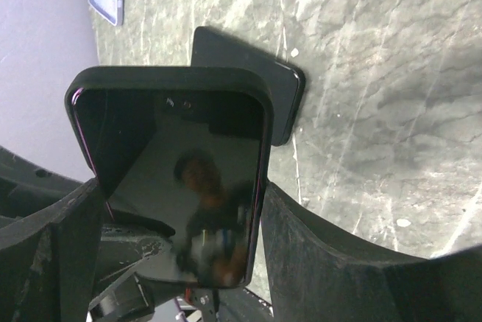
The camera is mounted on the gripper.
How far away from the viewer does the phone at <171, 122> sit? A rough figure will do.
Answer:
12 cm.
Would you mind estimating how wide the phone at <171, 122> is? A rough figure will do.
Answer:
7 cm.
